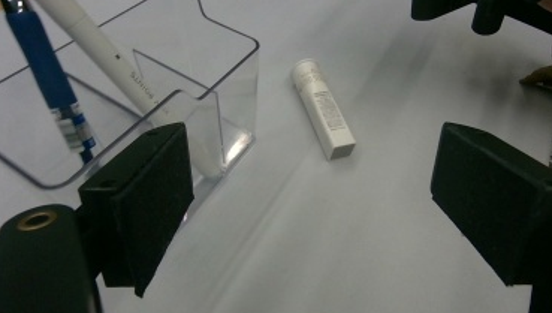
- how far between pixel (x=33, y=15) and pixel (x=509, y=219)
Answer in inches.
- Approximately 7 in.
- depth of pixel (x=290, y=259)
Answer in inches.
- Its depth is about 8 in.
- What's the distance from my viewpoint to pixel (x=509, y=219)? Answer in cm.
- It's 6 cm away.
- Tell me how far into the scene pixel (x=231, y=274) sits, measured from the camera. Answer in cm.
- I'd say 20 cm.
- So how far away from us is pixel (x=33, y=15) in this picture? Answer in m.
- I'd say 0.13 m.
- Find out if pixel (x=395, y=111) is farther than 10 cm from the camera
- yes
